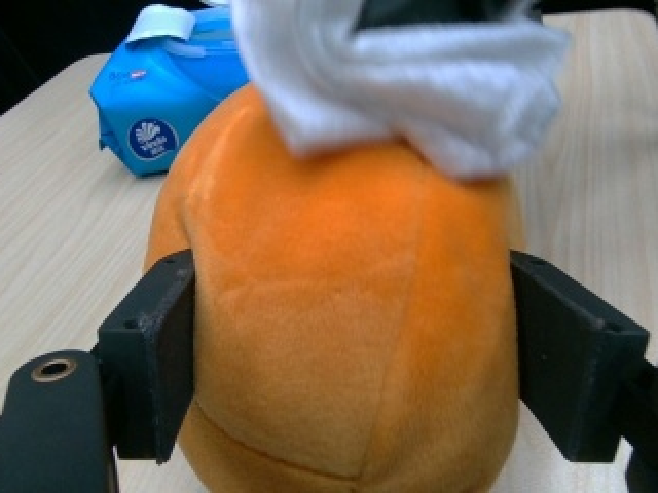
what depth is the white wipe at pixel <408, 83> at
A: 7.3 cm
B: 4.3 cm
A: 7.3 cm
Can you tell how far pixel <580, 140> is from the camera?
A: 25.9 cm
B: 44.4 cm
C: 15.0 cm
A: 25.9 cm
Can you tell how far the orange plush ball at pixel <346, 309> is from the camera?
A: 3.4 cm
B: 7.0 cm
B: 7.0 cm
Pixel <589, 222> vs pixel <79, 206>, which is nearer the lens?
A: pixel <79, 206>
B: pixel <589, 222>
B: pixel <589, 222>
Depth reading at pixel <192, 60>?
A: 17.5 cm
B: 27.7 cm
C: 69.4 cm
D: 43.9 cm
B: 27.7 cm
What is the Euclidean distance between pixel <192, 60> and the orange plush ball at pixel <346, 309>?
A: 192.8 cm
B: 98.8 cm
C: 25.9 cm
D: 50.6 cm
C: 25.9 cm
